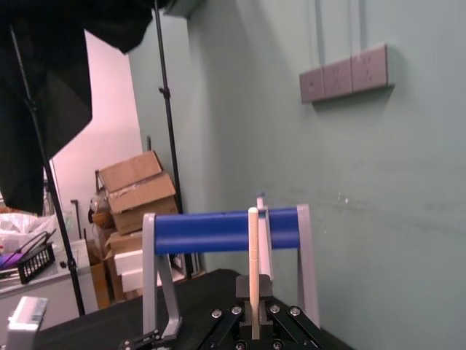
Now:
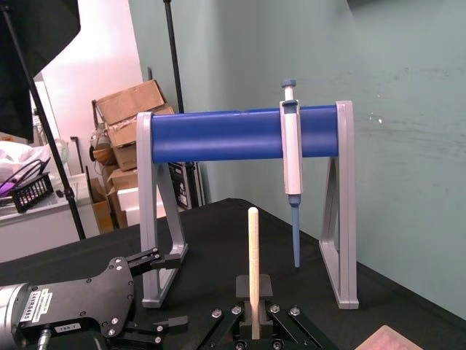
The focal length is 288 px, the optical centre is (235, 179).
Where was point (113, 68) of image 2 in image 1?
[115, 137]
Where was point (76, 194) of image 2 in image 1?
[77, 263]
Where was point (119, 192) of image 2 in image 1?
[115, 256]
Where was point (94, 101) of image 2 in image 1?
[97, 171]
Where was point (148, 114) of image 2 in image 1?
[153, 215]
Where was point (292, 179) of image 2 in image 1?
[264, 268]
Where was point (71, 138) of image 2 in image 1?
[71, 201]
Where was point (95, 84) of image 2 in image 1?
[97, 152]
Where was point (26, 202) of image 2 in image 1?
[30, 272]
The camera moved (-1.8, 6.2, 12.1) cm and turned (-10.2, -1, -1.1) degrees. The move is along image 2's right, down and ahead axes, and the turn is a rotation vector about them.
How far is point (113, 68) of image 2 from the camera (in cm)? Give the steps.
Match in image 1: (115, 137)
Lens distortion: small
Corrected for the turn = (115, 137) rotated by (10.2, 1, 1.1) degrees = (117, 81)
Parallax in y = 81 − 68 = 13 px
Pixels from centre = 81 − 179 = -98 px
Depth = (focal length × move down − pixels from centre × move ahead) / parallax = (288 × 6.2 − (-98) × 12.1) / 13 = (1785.6 − (-1185.8)) / 13 = 2971.4 / 13 = 228.6 cm
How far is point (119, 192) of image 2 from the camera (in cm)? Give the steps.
Match in image 1: (115, 256)
Lens distortion: small
Corrected for the turn = (115, 256) rotated by (10.2, 1, 1.1) degrees = (123, 201)
Parallax in y = 201 − 192 = 9 px, too small to triangulate
Depth ≈ 160.8 cm
